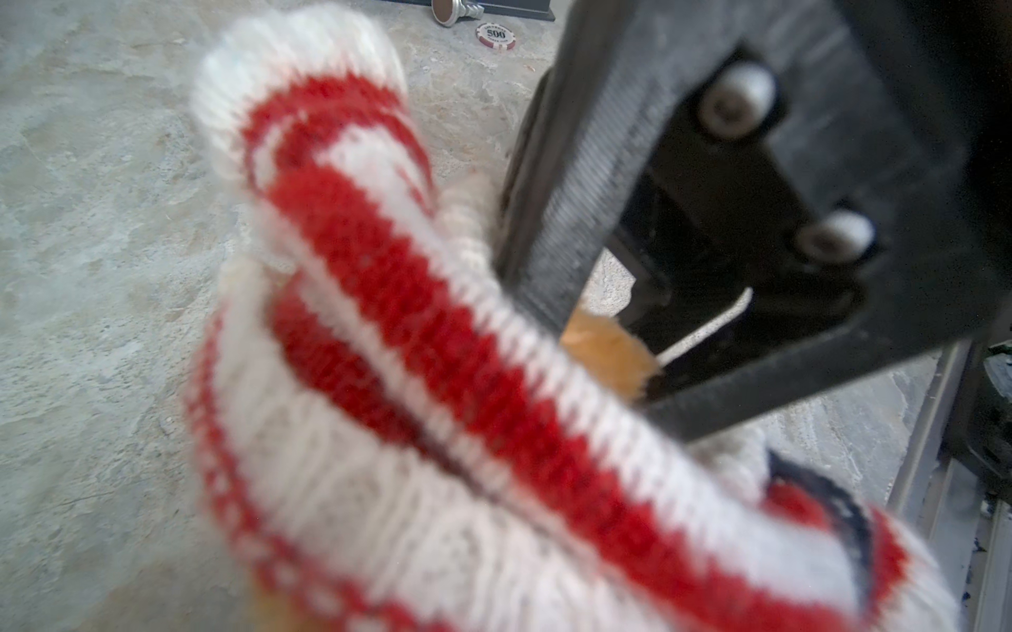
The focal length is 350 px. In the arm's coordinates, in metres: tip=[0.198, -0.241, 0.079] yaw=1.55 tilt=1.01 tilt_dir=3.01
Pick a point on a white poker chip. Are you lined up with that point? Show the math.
White poker chip: at (497, 36)
Going straight down, the gripper lands at: (456, 549)
Gap right in the image ~ 0.021 m
Gap up in the image ~ 0.417 m
Image right, in the arm's axes = (cos(yaw), sin(yaw)) = (cos(1.55), sin(1.55)) = (0.021, 1.000)
Image up, in the arm's axes = (-sin(yaw), cos(yaw)) = (-1.000, 0.021)
Move = gap right * image right + gap up * image up = 0.021 * (0.021, 1.000) + 0.417 * (-1.000, 0.021) = (-0.417, 0.030) m
Target = tip + move = (0.198, -0.241) + (-0.417, 0.030) = (-0.219, -0.211) m
Distance to move = sqrt((-0.417)**2 + 0.030**2) = 0.418 m
Lined up (within 0.02 m)? 0.418 >= 0.02, so no
